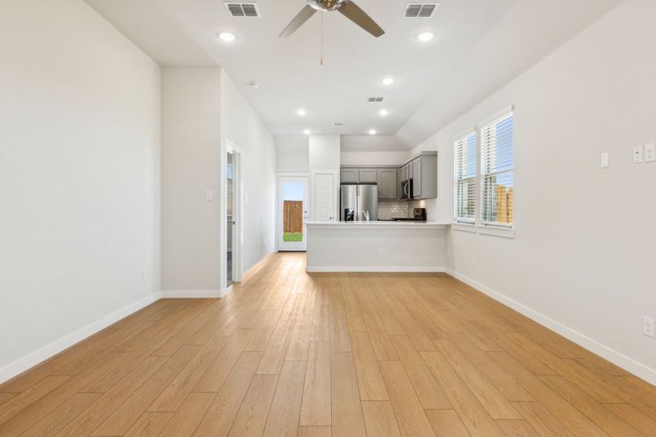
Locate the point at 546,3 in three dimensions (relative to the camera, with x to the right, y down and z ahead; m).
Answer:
(1.72, -1.69, 2.62)

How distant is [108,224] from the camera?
3.19m

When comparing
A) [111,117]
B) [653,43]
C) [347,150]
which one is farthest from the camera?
[347,150]

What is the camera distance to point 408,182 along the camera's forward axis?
7.73 metres

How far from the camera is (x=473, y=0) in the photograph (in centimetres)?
274

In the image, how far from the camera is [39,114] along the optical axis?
2.39 m

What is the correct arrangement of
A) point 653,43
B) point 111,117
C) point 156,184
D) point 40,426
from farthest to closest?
point 156,184 > point 111,117 > point 653,43 > point 40,426

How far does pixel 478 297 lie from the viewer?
4335 millimetres

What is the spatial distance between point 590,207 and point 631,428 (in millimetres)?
1599

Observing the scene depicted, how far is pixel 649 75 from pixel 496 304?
268 centimetres

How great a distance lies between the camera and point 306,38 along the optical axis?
3374 millimetres

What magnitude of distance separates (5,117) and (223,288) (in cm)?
278

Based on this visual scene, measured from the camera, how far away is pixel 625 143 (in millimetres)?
2356

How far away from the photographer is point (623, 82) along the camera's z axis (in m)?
2.35

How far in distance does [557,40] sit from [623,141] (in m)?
1.15

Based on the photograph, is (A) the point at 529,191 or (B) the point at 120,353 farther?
(A) the point at 529,191

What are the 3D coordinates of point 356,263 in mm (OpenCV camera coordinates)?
(489, 786, 5960)

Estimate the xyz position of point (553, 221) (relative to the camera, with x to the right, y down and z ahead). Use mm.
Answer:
(2088, 24, 3143)

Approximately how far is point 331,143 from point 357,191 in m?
1.34

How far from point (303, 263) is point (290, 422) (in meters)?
5.30

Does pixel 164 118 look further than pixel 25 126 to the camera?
Yes

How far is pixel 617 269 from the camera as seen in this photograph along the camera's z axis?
96.8 inches

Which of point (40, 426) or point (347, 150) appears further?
point (347, 150)
